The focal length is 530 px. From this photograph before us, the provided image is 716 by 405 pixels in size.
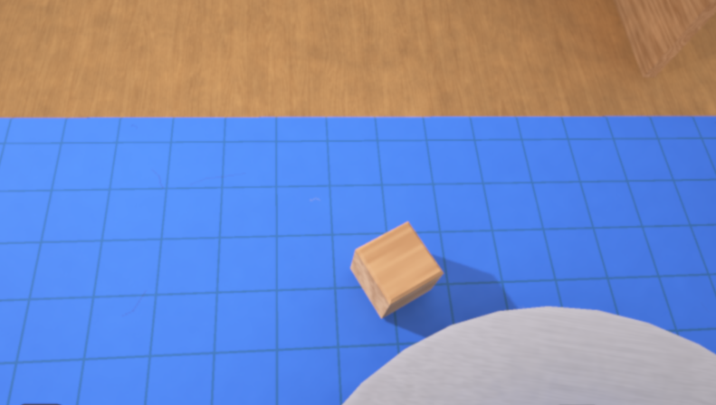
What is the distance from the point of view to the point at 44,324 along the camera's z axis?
0.606ft

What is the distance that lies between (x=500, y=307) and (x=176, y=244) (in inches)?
5.03

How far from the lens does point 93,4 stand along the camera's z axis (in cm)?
142.0

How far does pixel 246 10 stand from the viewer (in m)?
1.465

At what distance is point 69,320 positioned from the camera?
0.186 m

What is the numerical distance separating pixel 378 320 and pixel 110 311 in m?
0.098

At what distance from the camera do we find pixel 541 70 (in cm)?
147.3

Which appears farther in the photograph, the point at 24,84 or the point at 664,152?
the point at 24,84

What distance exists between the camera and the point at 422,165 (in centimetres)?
22.9

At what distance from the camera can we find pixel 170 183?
213 millimetres

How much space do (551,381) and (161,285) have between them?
0.144m

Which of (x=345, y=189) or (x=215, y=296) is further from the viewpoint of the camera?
(x=345, y=189)

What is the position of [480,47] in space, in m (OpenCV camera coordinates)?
(0.345, -0.438, 1.489)

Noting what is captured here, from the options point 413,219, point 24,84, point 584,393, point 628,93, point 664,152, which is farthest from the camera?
point 628,93

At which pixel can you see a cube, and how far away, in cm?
(395, 269), 18.3 cm

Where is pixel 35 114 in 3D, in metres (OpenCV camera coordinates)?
(-0.777, -0.213, 1.256)

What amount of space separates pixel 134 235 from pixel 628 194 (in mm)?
208

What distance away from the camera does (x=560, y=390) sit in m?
0.182
